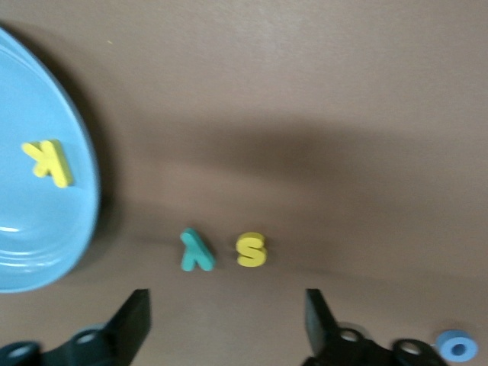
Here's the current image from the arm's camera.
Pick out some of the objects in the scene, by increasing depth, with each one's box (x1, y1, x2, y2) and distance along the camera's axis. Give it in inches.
1. yellow letter K: [21, 140, 72, 188], 7.8 in
2. blue plate: [0, 29, 100, 293], 8.7 in
3. blue ring: [436, 330, 478, 362], 8.7 in

